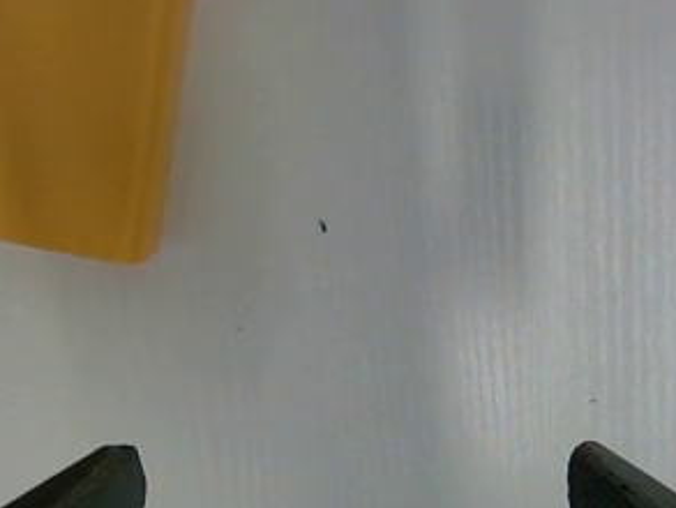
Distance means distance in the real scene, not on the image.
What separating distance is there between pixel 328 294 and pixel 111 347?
0.07m

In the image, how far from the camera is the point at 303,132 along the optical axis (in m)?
0.24

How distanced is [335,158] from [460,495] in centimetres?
10.5

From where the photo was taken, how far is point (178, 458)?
10.38 inches

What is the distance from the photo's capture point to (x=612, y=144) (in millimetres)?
240

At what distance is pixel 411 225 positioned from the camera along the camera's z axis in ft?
0.81

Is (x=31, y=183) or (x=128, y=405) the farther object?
(x=128, y=405)

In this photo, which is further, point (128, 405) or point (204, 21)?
point (128, 405)

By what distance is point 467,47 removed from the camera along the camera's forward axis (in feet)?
0.78

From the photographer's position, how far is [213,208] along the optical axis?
0.25 meters

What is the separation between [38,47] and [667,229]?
167 mm

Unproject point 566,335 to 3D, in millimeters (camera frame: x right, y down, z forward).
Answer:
(64, 23, 251)

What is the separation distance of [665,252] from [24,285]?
17.8cm

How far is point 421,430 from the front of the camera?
0.26 meters

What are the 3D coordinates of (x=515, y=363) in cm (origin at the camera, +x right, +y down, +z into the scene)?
(5.0, 3.1, 25.3)

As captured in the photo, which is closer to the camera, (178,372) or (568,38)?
(568,38)

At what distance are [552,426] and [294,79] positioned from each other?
0.396 feet

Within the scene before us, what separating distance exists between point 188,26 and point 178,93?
0.02m

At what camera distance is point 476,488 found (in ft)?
0.86

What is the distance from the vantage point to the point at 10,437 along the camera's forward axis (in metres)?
0.27

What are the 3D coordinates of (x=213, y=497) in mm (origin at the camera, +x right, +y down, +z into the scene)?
(-38, 73, 266)
